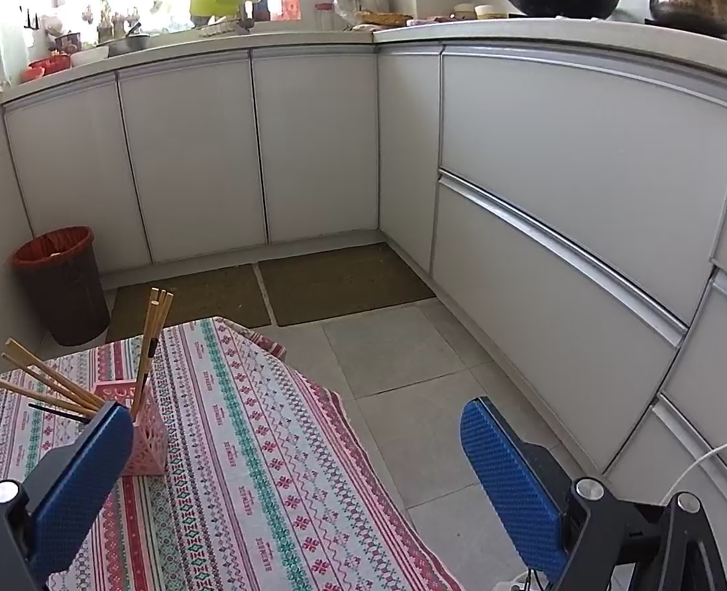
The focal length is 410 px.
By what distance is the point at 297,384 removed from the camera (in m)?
0.57

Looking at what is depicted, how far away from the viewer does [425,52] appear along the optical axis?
903 mm

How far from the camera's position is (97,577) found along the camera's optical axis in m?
0.28

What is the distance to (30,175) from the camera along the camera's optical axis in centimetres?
90.4

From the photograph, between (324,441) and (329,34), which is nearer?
(324,441)

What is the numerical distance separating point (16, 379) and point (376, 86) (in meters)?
1.25

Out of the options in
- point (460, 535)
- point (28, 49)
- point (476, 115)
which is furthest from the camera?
point (28, 49)

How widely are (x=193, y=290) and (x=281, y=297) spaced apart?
30.5cm

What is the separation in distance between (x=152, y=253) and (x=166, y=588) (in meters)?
1.13

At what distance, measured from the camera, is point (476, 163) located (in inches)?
33.53

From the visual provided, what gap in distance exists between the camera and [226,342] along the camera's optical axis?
0.63 m

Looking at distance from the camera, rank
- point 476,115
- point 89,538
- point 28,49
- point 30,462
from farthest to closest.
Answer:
point 28,49 → point 476,115 → point 30,462 → point 89,538

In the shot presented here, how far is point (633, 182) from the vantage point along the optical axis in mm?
482

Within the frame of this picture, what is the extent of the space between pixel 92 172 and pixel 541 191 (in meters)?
1.19

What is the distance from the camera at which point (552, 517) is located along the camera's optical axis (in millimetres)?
69

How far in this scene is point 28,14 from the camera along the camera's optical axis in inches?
32.37

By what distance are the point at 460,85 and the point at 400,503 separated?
2.832 ft

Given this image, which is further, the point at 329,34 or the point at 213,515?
the point at 329,34

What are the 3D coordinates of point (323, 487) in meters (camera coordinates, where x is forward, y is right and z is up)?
(0.424, -0.040, -0.217)

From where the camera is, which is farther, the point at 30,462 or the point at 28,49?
the point at 28,49

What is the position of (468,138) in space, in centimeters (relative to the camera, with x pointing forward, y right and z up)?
(85.5, 24.5, 34.7)

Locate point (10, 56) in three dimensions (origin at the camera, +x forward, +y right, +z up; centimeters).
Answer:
(74.4, -105.8, 76.5)

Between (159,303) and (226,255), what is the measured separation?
0.99m
